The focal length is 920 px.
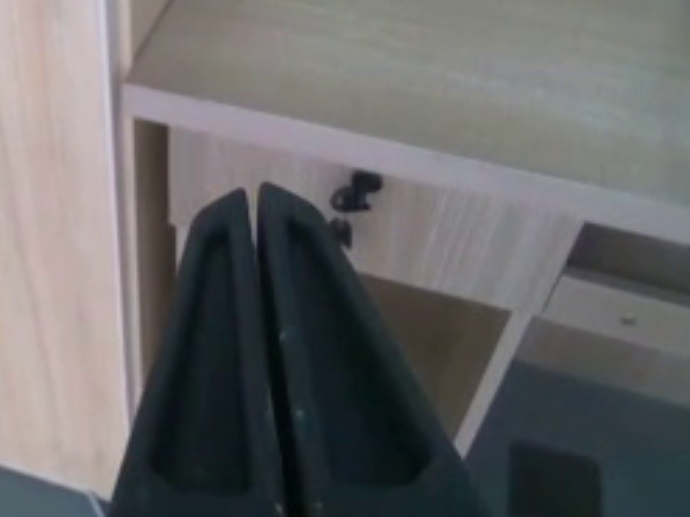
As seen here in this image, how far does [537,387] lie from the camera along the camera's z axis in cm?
118.3

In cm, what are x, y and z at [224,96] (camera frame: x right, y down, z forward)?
(-7.4, -9.9, 55.6)

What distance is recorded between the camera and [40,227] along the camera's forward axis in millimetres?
648

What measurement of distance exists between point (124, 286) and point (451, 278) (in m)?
0.239

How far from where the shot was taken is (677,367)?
117.2cm

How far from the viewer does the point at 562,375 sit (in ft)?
3.930

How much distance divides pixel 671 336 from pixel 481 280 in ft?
0.405

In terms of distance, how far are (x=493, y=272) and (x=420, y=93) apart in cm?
13.1

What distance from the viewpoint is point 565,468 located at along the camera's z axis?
1121 mm

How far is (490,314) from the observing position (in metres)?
0.754

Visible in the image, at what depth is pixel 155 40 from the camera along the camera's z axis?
582mm

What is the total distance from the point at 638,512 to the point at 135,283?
27.03 inches

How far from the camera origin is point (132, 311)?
70.9 centimetres

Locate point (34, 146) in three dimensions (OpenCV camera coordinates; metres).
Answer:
(-0.208, -0.076, 0.592)

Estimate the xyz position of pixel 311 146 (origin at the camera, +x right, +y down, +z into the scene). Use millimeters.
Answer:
(-22, -67, 557)

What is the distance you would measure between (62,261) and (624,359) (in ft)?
2.454

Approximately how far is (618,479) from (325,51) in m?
0.724

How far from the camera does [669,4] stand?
2.225 ft
